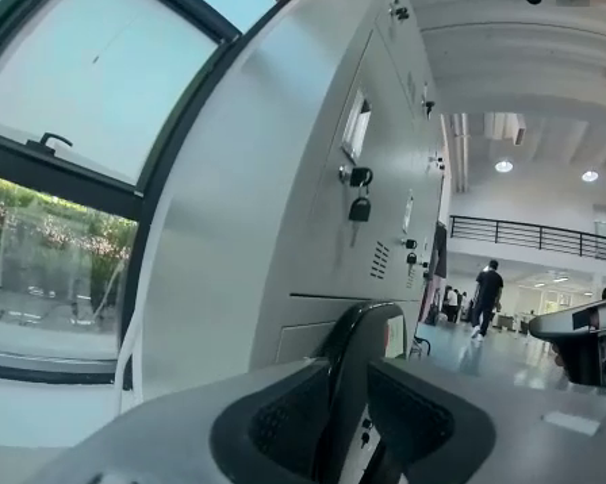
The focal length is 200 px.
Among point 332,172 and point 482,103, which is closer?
point 332,172

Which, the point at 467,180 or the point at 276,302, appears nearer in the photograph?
the point at 276,302

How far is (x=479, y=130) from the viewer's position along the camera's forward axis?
3729 mm

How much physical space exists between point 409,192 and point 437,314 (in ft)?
17.38

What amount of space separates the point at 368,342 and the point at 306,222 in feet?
0.56

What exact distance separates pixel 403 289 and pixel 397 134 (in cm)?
38.4

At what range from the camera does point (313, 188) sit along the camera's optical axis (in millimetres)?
186

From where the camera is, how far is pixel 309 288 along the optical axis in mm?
196

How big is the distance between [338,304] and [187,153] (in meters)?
0.58

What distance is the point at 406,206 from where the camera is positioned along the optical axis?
1.377 feet

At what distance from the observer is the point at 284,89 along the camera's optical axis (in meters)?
0.24

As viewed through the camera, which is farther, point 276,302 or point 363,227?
point 363,227

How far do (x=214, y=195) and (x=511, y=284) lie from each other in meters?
7.16

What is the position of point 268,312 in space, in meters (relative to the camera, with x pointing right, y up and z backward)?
(-0.029, -0.057, -0.161)

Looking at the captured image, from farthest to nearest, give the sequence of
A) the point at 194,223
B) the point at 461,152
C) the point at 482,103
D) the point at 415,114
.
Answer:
1. the point at 461,152
2. the point at 482,103
3. the point at 415,114
4. the point at 194,223

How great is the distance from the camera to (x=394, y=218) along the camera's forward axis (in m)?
0.36

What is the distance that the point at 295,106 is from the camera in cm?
20.9

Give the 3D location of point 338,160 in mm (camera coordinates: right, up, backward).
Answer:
(36, 88, -210)

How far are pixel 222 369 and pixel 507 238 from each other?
725.4 cm

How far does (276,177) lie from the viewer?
18.5 centimetres

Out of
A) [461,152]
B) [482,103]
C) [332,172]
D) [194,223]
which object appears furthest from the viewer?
[461,152]

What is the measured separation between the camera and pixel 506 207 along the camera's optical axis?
13.896 ft

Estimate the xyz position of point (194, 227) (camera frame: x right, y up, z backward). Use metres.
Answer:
(-0.160, 0.022, -0.294)
